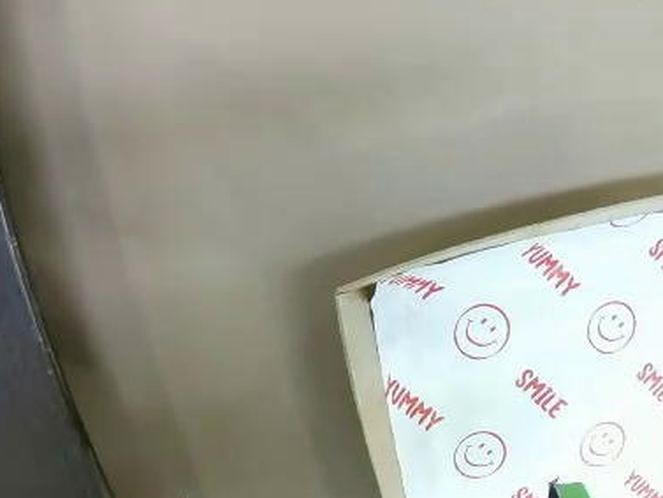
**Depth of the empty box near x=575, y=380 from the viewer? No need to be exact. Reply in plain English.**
The camera is 8 in from the empty box near x=575, y=380.

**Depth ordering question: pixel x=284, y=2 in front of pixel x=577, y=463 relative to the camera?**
Yes.

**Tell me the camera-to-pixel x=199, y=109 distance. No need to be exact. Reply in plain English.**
Roughly 7 in from the viewpoint.

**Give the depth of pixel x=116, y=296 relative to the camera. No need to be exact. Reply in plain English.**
About 7 in from the camera.

